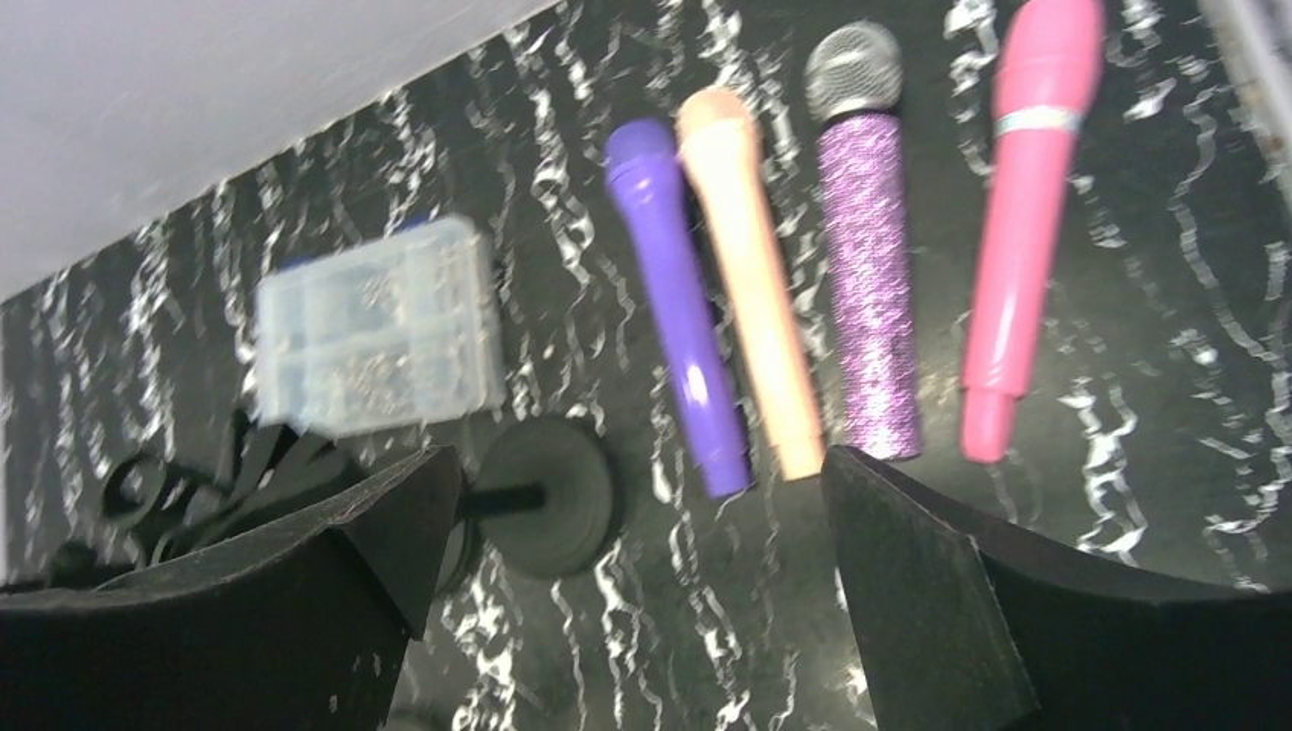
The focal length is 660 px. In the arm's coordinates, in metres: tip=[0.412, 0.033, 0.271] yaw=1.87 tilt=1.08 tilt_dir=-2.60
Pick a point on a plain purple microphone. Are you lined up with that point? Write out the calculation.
Plain purple microphone: pixel (643, 168)
Where the gripper would land if lowered vertically: (824, 465)
Error right in the image ≈ -0.088 m
Error up in the image ≈ 0.178 m
Image right, in the arm's axes = (cos(yaw), sin(yaw)) = (cos(1.87), sin(1.87)) = (-0.295, 0.956)
Image up, in the arm's axes = (-sin(yaw), cos(yaw)) = (-0.956, -0.295)
Move = error right · image right + error up · image up = -0.088 · (-0.295, 0.956) + 0.178 · (-0.956, -0.295) = (-0.144, -0.137) m
Goal = tip + move = (0.412, 0.033) + (-0.144, -0.137) = (0.268, -0.104) m
Distance to move = √((-0.144)² + (-0.137)²) = 0.199 m
Lined up (within 0.02 m)? 0.199 ≥ 0.02, so no
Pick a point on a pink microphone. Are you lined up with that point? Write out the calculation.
Pink microphone: pixel (1052, 57)
Where the gripper would land if lowered vertically: (824, 465)
Error right in the image ≈ 0.127 m
Error up in the image ≈ 0.195 m
Image right, in the arm's axes = (cos(yaw), sin(yaw)) = (cos(1.87), sin(1.87)) = (-0.295, 0.956)
Image up, in the arm's axes = (-sin(yaw), cos(yaw)) = (-0.956, -0.295)
Move = error right · image right + error up · image up = 0.127 · (-0.295, 0.956) + 0.195 · (-0.956, -0.295) = (-0.224, 0.064) m
Goal = tip + move = (0.412, 0.033) + (-0.224, 0.064) = (0.188, 0.097) m
Distance to move = √((-0.224)² + 0.064²) = 0.233 m
Lined up (within 0.02 m)? 0.233 ≥ 0.02, so no
